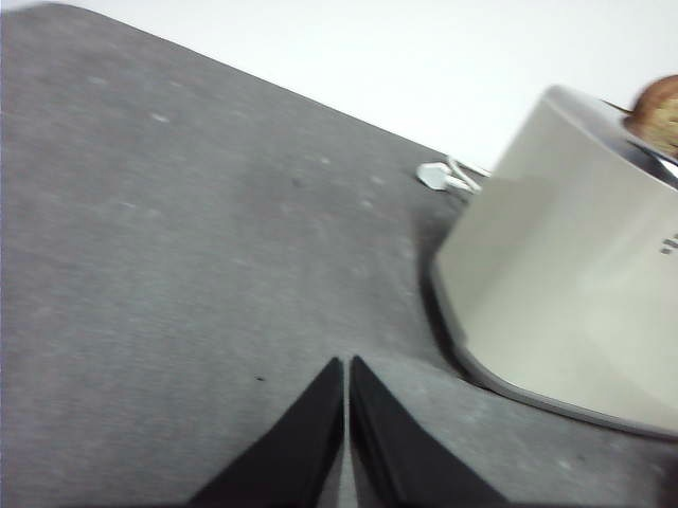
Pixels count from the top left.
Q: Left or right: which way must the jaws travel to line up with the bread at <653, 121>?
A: right
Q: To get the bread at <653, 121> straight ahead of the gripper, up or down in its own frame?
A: up
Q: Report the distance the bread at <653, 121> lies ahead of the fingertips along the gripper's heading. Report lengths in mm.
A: 224 millimetres
